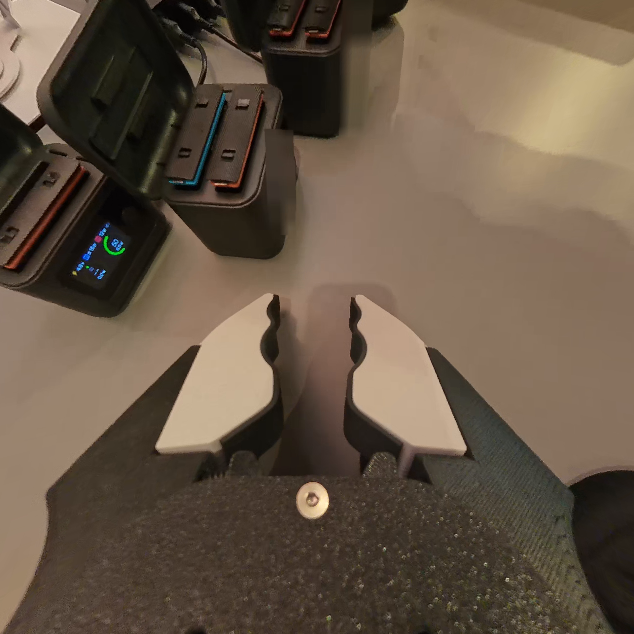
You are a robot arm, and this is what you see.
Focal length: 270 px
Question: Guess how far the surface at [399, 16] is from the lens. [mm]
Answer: around 216 millimetres

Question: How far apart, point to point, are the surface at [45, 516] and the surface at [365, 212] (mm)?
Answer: around 234 millimetres

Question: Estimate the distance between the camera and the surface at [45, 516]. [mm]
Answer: around 130 millimetres

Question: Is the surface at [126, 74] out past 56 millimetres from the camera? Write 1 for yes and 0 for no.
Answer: 1

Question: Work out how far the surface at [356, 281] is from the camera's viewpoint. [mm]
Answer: around 153 millimetres

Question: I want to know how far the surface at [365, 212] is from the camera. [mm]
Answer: around 166 millimetres

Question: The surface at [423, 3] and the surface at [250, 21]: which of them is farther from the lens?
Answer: the surface at [423, 3]

